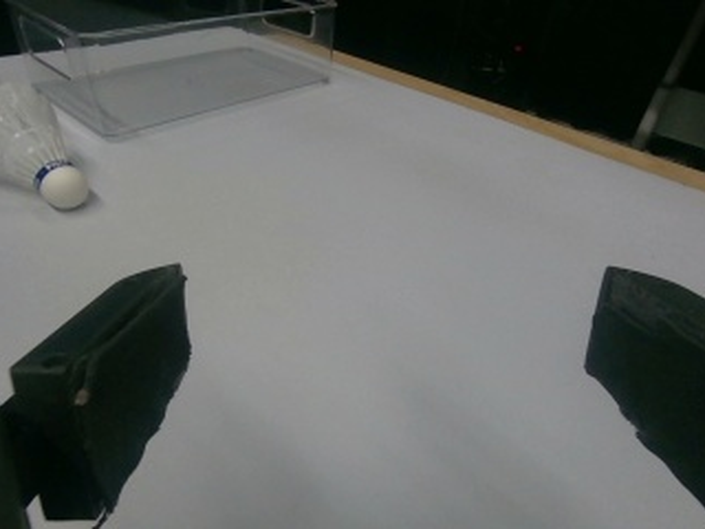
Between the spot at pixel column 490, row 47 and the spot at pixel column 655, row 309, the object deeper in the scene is the spot at pixel column 490, row 47.
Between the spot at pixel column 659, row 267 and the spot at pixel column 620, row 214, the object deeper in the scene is the spot at pixel column 620, row 214.
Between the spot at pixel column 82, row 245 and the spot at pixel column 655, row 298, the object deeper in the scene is the spot at pixel column 82, row 245.
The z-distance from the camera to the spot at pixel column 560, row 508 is 0.170 m.
